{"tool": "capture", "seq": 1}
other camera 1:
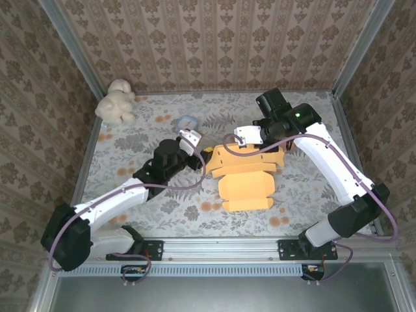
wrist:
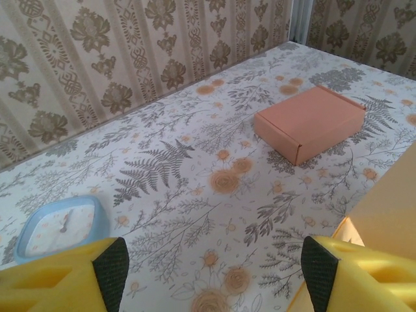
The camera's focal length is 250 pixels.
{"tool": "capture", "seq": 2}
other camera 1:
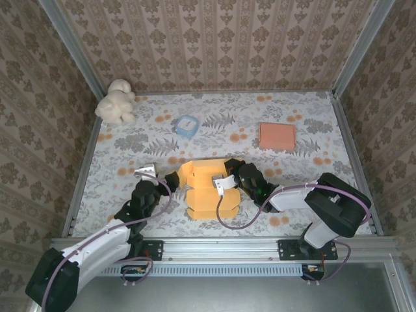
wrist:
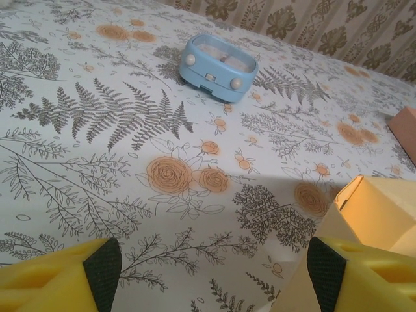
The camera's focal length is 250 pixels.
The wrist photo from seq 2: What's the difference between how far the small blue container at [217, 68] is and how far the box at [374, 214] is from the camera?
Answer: 14.0 centimeters
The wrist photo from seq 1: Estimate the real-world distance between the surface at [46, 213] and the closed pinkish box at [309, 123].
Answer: 39.3 centimeters
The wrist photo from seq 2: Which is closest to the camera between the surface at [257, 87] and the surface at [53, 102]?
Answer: the surface at [53, 102]
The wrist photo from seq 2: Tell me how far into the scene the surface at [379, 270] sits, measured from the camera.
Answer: 6.9 centimeters
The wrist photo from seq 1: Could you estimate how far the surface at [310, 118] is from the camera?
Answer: 40.3 centimeters
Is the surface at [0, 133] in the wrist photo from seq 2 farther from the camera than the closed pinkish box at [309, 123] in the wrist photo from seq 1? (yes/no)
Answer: no
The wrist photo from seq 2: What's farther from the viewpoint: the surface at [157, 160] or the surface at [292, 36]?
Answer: the surface at [292, 36]
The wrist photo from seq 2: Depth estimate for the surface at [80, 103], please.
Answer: 24.1 centimeters
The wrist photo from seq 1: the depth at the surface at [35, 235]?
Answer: 30.1 centimeters
